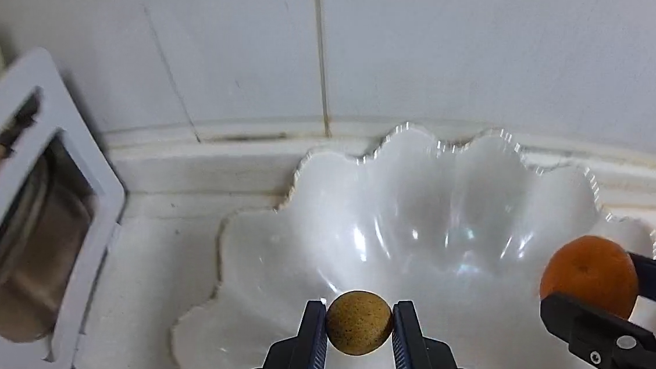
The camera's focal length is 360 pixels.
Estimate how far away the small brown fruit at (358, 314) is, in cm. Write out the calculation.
True size ~ 2.1 cm
Opposite edges: (358, 290), (358, 355)
Apparent size = 355 - 290 = 65 px
Distance = focal length * true size / apparent size = 360 * 2.1 / 65 = 11.6 cm
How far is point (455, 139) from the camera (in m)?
0.249
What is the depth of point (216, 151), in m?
0.253
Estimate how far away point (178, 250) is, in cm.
25.1
